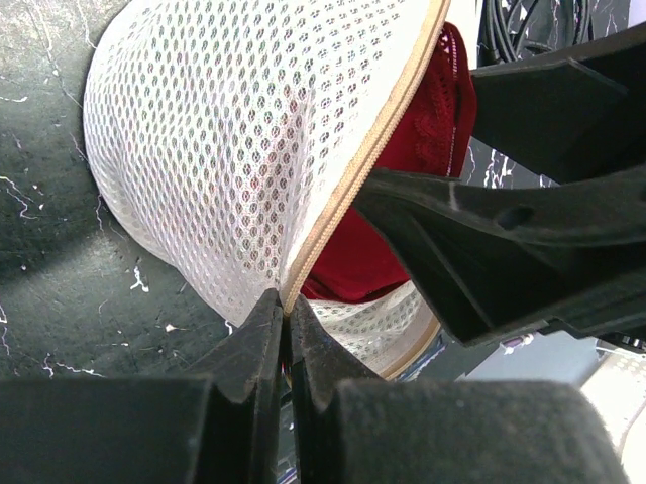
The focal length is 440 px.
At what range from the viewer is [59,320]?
0.670 ft

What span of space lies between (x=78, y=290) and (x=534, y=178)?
44.1 cm

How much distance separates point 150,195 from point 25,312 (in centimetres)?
9.4

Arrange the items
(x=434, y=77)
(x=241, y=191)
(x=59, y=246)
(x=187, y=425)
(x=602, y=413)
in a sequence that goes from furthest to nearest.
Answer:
(x=602, y=413), (x=59, y=246), (x=434, y=77), (x=241, y=191), (x=187, y=425)

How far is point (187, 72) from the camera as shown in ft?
0.469

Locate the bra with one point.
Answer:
(378, 253)

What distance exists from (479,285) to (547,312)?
2.7cm

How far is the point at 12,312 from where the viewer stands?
19.0 cm

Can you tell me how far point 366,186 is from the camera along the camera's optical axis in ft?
0.510

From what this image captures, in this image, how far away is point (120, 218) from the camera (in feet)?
0.677

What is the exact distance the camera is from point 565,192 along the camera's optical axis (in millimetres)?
109

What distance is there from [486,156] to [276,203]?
0.324 metres

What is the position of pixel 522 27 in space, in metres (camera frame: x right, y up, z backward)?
(0.167, 0.180, -0.378)

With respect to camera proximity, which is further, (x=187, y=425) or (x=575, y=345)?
(x=575, y=345)

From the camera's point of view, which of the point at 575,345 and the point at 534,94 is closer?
the point at 534,94

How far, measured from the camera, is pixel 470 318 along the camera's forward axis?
0.524 feet

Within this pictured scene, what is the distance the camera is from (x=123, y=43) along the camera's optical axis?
167 millimetres

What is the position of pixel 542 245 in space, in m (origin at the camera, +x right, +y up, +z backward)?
(0.057, -0.001, -0.117)
